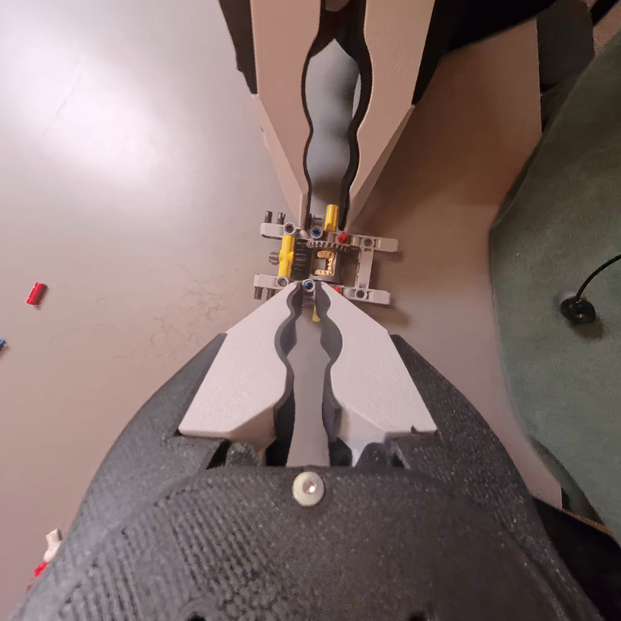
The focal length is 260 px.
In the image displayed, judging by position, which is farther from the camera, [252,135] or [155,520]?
[252,135]

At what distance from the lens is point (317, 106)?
0.18m

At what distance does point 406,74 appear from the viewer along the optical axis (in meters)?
0.11

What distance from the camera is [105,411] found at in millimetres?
172

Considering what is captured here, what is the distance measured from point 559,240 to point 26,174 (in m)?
0.34

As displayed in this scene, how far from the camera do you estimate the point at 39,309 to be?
0.18 metres

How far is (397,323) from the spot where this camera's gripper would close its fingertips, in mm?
68

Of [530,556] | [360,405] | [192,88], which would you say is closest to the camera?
[530,556]

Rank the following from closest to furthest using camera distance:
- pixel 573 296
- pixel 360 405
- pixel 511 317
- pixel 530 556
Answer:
pixel 530 556 → pixel 360 405 → pixel 573 296 → pixel 511 317

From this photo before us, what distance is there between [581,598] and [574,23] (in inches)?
17.70

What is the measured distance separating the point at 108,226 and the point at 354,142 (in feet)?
0.56

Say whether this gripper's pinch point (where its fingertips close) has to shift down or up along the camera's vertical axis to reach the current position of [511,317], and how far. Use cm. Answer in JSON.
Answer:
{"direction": "down", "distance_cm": 1.9}

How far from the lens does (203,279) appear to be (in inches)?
7.02

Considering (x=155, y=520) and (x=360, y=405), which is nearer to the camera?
(x=155, y=520)

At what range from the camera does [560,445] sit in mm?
143

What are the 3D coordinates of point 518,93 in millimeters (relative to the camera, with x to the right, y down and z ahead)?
(148, -155, 186)

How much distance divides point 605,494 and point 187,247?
27.1cm

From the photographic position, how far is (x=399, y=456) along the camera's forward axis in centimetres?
6.0

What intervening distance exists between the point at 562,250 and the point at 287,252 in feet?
0.50

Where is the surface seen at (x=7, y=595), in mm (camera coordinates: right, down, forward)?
(-192, 180, 165)

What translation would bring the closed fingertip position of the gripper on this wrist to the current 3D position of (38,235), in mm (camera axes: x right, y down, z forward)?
(-187, -37, 26)

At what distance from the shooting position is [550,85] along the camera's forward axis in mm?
253

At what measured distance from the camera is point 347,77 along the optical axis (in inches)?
7.32

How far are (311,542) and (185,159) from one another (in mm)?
219

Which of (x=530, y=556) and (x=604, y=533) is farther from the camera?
(x=604, y=533)

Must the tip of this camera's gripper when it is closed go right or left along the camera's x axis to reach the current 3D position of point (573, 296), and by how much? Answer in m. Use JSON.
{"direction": "right", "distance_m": 0.141}

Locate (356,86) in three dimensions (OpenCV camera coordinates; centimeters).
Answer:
(3.2, -15.6, 18.2)
